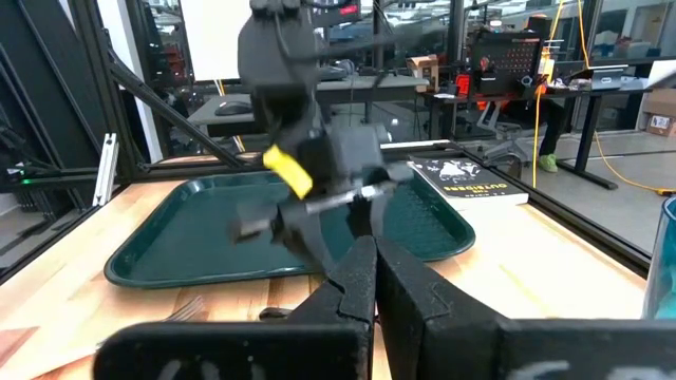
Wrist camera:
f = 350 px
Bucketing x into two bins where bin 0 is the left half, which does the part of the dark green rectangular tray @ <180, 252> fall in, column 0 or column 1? column 0
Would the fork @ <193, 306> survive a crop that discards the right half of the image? yes
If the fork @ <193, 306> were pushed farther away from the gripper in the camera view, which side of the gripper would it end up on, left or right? left
